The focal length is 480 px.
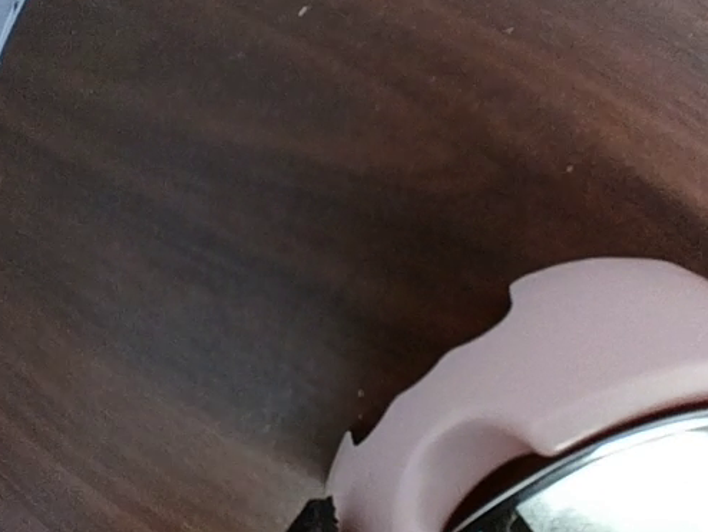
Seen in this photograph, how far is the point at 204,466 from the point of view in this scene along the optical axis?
0.13m

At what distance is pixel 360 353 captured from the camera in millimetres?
126

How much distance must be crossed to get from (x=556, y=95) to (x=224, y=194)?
0.09 meters

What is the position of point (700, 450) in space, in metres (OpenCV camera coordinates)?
(0.094, 0.051, 0.101)

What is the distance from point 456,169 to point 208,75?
0.244 feet

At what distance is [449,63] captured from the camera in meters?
0.12

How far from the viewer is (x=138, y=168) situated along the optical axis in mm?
131

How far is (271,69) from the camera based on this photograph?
0.408 ft

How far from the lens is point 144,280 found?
13.2 cm

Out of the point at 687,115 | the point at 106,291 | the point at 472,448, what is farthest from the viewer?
the point at 106,291

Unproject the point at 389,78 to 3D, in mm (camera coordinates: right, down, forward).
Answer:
(9, -49, 120)

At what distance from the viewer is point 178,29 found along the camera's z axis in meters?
0.13

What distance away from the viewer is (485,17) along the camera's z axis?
0.381 ft

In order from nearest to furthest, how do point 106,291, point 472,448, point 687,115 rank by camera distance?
point 472,448 → point 687,115 → point 106,291

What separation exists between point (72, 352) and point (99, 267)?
3.0 cm

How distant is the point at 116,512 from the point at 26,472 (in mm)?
44

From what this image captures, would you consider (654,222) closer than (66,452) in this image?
Yes

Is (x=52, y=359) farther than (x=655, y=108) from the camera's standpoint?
Yes

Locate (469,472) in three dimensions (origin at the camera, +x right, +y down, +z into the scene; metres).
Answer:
(0.019, 0.035, 0.076)

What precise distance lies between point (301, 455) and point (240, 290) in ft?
0.16

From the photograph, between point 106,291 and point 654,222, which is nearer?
point 654,222

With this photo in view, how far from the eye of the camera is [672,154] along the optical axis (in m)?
0.11

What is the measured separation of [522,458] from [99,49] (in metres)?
0.16
